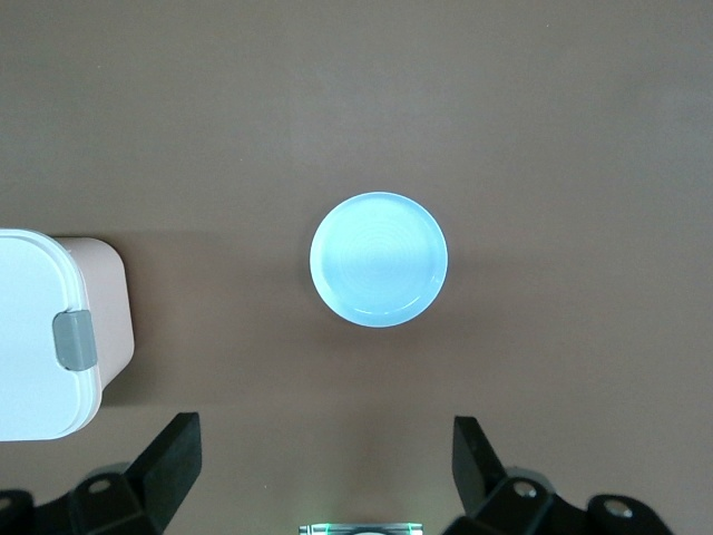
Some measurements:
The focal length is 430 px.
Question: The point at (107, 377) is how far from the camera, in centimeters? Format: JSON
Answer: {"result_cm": 53.2}

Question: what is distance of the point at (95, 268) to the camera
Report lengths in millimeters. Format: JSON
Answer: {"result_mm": 504}

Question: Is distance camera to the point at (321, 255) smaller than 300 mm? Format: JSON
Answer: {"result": false}

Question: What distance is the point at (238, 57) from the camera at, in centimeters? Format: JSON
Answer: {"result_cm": 54.3}

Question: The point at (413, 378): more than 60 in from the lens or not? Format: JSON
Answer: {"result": false}

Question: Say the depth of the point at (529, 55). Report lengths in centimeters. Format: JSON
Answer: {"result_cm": 54.1}

